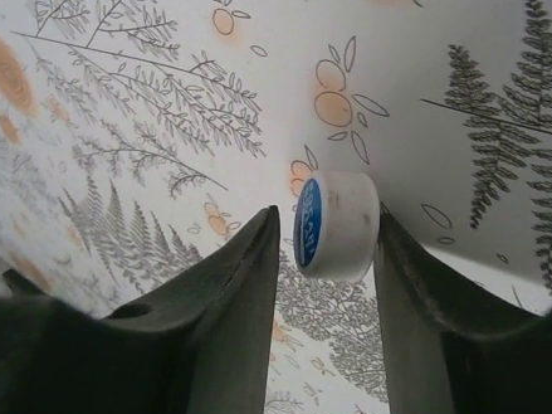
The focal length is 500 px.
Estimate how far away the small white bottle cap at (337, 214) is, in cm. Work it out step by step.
True size ≈ 2.9 cm
Opposite edges: (332, 278), (341, 171)
Size in pixels = √((341 - 332)² + (278 - 171)²) = 107 px
Distance from the camera = focal length × true size / size in pixels = 500 × 2.9 / 107 = 13.6 cm
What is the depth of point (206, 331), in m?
0.066
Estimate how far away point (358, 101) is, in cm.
13.2
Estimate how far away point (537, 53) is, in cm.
9.9
